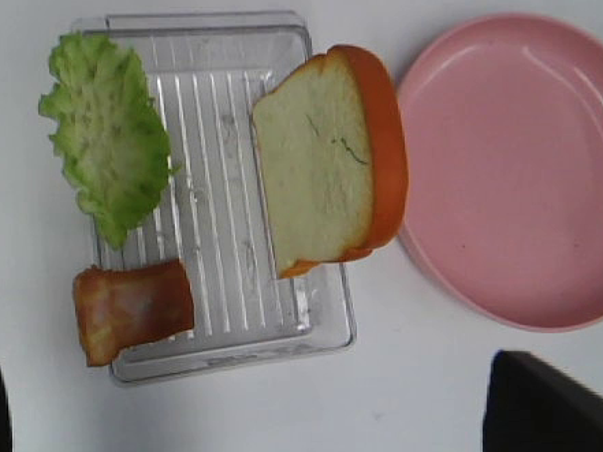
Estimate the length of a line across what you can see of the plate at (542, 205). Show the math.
Actual size: about 20.8 cm
Opposite edges: (535, 17), (541, 330)
Apparent size = sqrt((541 - 535)^2 + (330 - 17)^2) = 313 px
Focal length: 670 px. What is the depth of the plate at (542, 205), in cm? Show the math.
Distance from the camera = focal length * actual size / apparent size = 670 * 20.8 / 313 = 44.5 cm
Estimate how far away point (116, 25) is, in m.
0.372
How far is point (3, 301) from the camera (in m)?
0.375
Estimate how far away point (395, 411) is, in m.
0.421
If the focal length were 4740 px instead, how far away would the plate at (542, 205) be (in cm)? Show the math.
Distance from the camera = focal length * actual size / apparent size = 4740 * 20.8 / 313 = 315.0 cm
